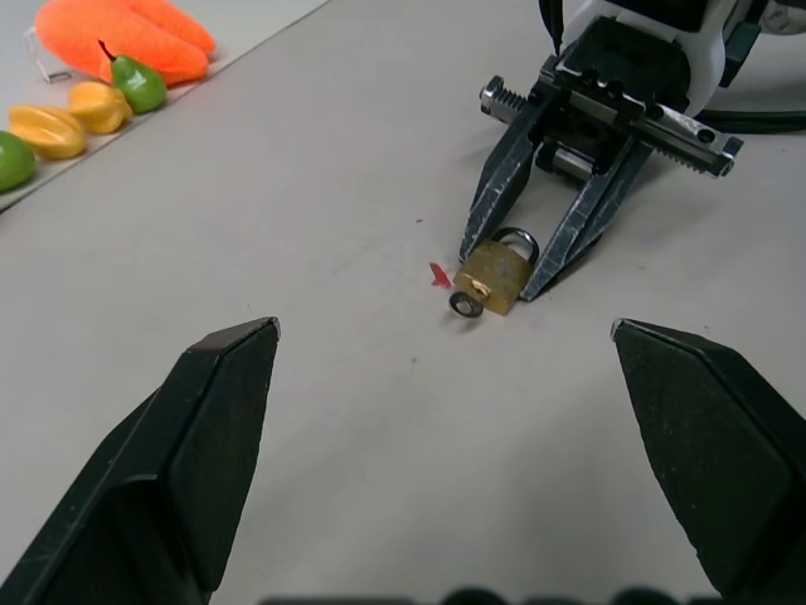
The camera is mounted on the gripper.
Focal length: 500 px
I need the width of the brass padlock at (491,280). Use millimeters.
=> Approx. 22mm
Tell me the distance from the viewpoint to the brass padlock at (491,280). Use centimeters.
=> Approx. 18.0cm
